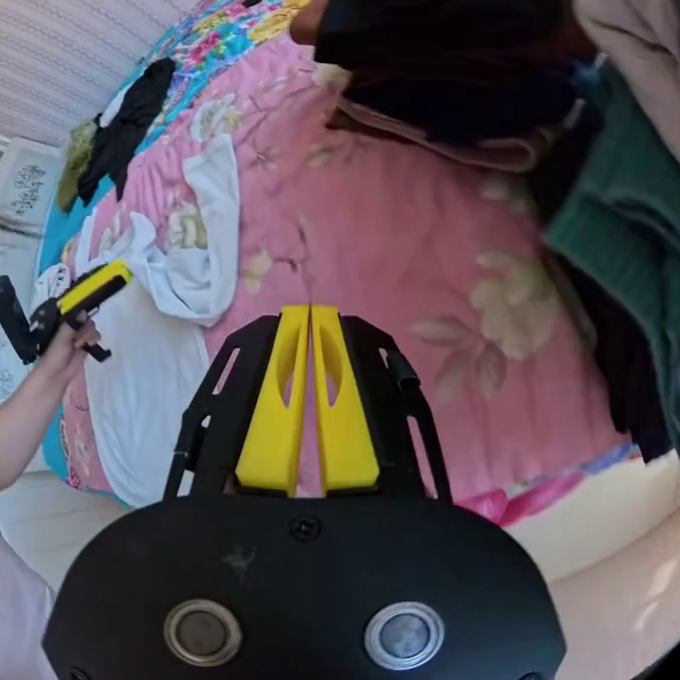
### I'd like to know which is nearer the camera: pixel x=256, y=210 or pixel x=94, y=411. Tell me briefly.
Pixel x=256, y=210, I think.

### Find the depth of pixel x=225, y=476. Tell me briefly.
Estimated at 5.9 cm.

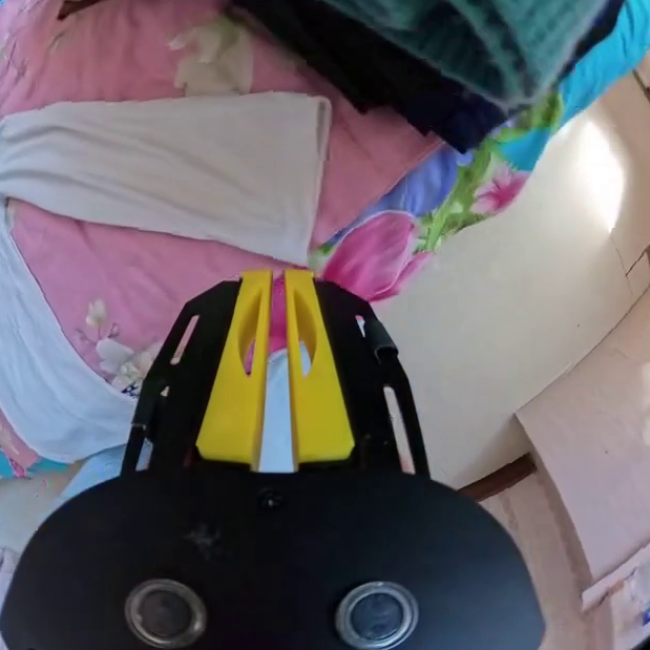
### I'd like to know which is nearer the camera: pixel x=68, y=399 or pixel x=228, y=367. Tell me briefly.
Pixel x=228, y=367, I think.

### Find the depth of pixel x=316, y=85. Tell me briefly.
Estimated at 16.2 cm.

